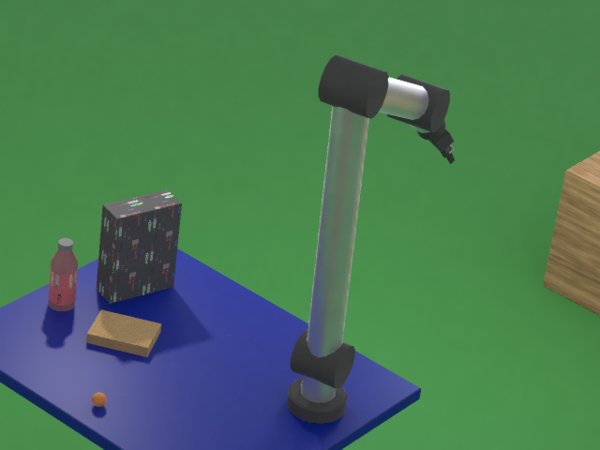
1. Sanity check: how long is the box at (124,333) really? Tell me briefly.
Approximately 0.4 feet.
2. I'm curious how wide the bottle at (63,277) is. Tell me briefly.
About 0.2 feet, judging by the image.
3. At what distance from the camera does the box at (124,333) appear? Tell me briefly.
Somewhere near 15.2 feet.
